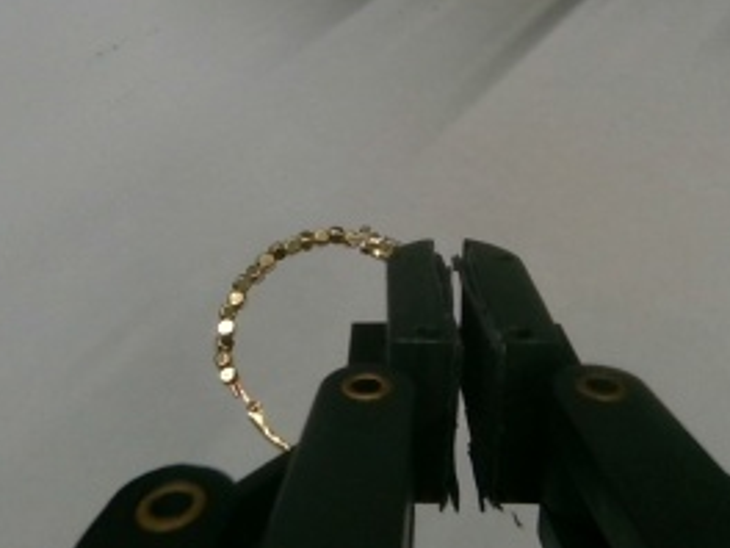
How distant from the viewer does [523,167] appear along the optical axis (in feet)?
0.725

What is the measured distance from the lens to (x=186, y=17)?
253 mm

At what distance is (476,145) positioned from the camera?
0.225 meters

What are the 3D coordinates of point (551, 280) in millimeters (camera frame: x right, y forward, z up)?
(63, 200, -2)

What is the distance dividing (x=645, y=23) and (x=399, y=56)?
4.41 inches

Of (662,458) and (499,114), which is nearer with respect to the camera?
(662,458)

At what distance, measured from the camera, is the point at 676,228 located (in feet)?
0.688

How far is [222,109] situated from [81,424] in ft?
0.402

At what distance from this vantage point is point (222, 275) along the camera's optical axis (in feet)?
0.657

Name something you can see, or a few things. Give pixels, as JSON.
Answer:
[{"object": "thin gold beaded bracelet", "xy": [258, 305]}]

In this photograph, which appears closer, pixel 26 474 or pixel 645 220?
pixel 26 474

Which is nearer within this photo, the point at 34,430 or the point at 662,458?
the point at 662,458

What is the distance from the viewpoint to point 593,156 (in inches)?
8.80

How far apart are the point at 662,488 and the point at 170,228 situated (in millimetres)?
183

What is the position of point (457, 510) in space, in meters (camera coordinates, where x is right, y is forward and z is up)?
(0.026, 0.169, -0.066)

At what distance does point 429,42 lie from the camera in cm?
24.9

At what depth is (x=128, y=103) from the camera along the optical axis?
0.232m

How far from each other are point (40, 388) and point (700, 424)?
0.200 m
